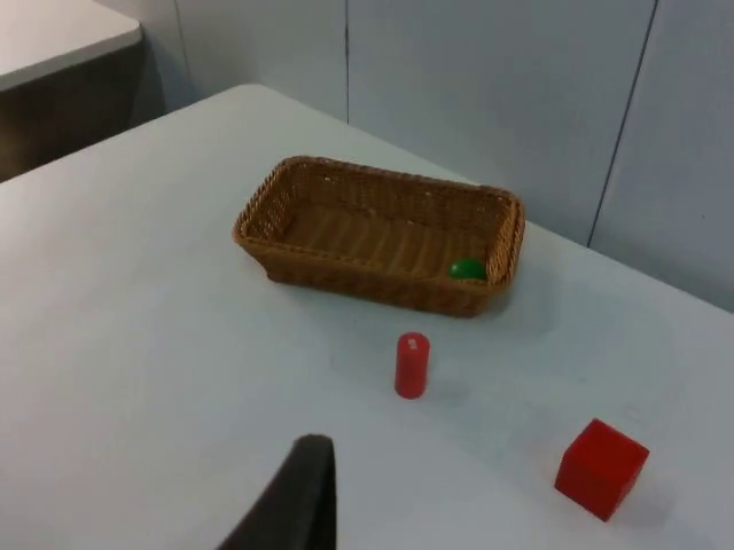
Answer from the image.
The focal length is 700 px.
The distance between the lens and the spot at pixel x=56, y=215 is 86.2 centimeters.
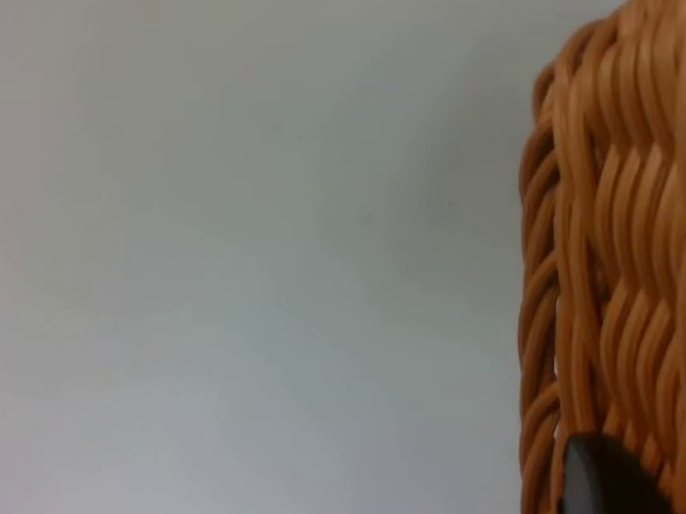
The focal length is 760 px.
The distance between the lens and the spot at pixel x=401, y=144 is 38.1 centimeters.
